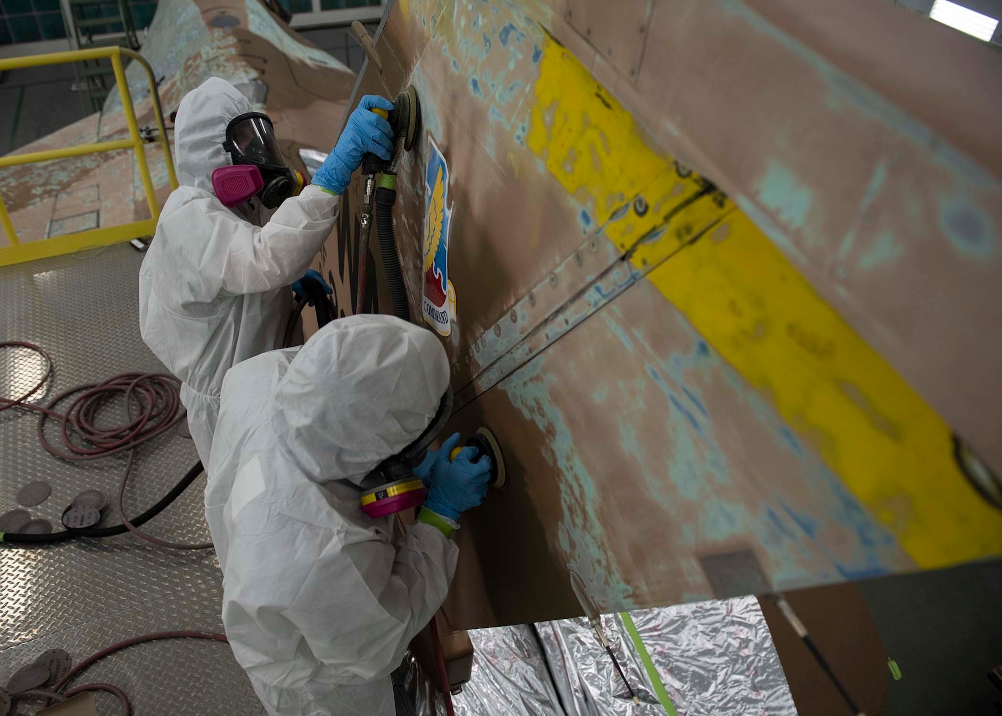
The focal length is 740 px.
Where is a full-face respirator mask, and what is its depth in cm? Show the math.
Location: (254, 165)
Edge pixels: (241, 114), (268, 208)
Size in the image = sqrt((268 - 241)^2 + (208 - 114)^2) = 98 px
Physical size: about 24.0 cm
Depth = focal length * physical size / size in the image = 740 * 24.0 / 98 = 181.2 cm
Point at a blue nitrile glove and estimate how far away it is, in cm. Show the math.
Location: (356, 145)
Edge pixels: (323, 189), (389, 100)
Size in the image = sqrt((389 - 323)^2 + (189 - 100)^2) = 111 px
Physical size: about 23.2 cm
Depth = focal length * physical size / size in the image = 740 * 23.2 / 111 = 154.7 cm
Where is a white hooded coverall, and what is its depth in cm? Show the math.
Location: (316, 522)
Edge pixels: (313, 715), (334, 321)
Size in the image = sqrt((334 - 313)^2 + (715 - 321)^2) = 395 px
Physical size: about 69.4 cm
Depth = focal length * physical size / size in the image = 740 * 69.4 / 395 = 130.0 cm
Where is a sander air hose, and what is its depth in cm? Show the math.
Location: (391, 251)
Edge pixels: (383, 176), (402, 320)
Size in the image = sqrt((402 - 383)^2 + (320 - 176)^2) = 145 px
Physical size: about 32.6 cm
Depth = focal length * physical size / size in the image = 740 * 32.6 / 145 = 166.4 cm
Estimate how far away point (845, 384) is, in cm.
77.7
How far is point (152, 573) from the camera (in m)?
2.185
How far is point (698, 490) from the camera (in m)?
0.941
